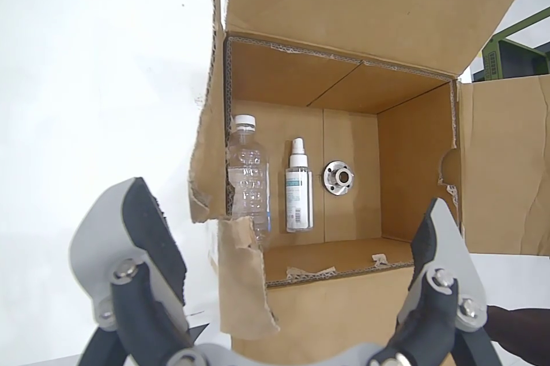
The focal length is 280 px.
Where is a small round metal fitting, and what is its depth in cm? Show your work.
Location: (339, 176)
Edges: (338, 160), (338, 195)
Size in the image = 195 - 160 = 35 px
Real size ≈ 5.8 cm
Distance = focal length × real size / size in the image = 280 × 5.8 / 35 = 46.4 cm
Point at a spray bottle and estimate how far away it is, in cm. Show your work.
Location: (300, 189)
Edges: (298, 137), (299, 231)
Size in the image = √((299 - 298)² + (231 - 137)²) = 94 px
Real size ≈ 14.1 cm
Distance = focal length × real size / size in the image = 280 × 14.1 / 94 = 42.0 cm
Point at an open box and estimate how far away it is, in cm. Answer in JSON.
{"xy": [336, 307], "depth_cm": 26.5}
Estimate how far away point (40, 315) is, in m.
0.31
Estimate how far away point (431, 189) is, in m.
0.40
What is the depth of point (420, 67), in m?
0.33
